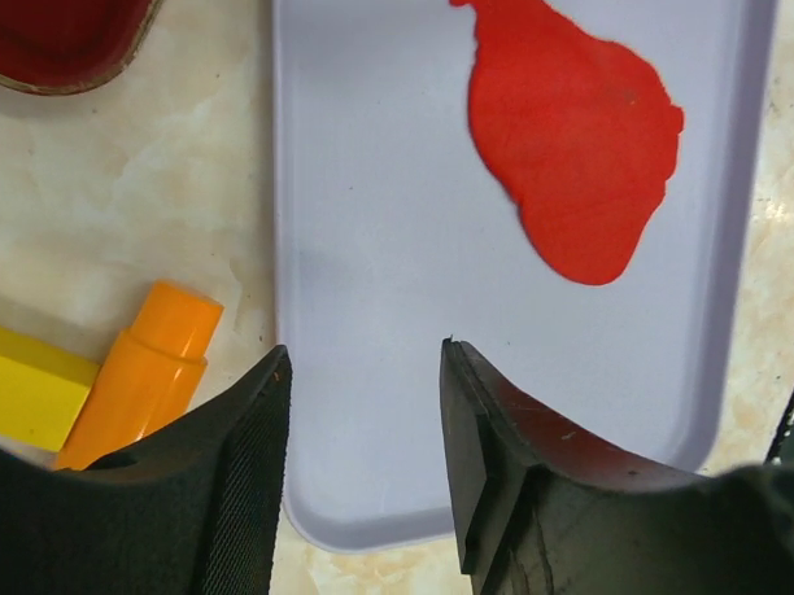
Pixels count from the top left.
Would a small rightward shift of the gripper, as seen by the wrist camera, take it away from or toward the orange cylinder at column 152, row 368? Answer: away from
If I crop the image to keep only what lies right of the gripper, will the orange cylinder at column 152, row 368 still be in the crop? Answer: no
